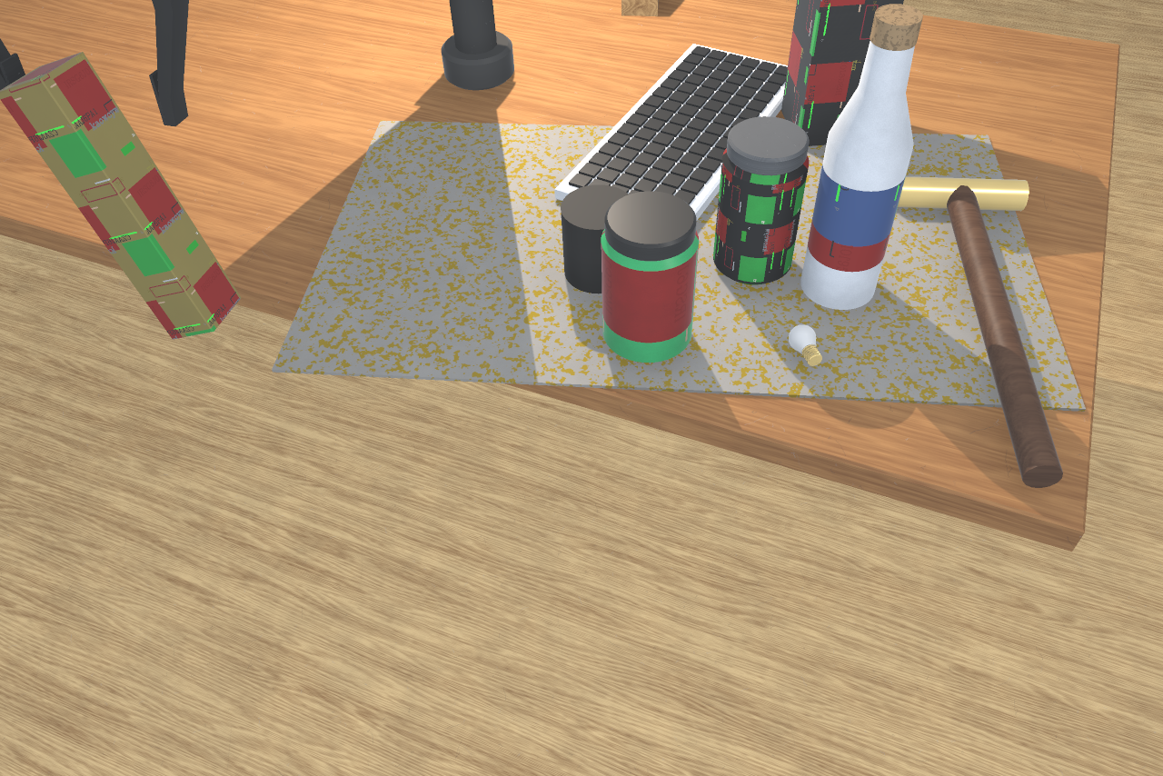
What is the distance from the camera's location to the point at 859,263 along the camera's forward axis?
716 millimetres

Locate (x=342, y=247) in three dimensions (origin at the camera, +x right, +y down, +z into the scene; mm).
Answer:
(-211, -124, 826)

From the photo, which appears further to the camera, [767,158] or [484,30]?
[484,30]

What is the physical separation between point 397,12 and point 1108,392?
49.81 inches

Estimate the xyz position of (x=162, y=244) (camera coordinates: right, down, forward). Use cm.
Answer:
(-27.7, -9.5, 61.7)

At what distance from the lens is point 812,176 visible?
875 millimetres

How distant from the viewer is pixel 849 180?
66.6 cm

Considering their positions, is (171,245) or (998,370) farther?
(998,370)

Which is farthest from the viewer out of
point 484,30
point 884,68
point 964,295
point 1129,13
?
point 1129,13

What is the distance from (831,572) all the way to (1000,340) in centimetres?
71.6

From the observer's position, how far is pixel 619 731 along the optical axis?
119.3 centimetres

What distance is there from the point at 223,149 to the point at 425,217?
9.94 inches

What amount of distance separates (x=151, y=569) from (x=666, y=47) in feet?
3.388

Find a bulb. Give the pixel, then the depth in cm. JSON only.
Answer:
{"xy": [805, 343], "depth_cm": 70.4}

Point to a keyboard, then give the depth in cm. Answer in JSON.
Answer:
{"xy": [682, 127], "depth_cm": 91.3}

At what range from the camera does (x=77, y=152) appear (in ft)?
1.882

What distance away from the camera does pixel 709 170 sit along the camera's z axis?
0.860 meters

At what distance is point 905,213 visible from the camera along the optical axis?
0.833 meters

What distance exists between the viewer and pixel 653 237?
63.6 cm
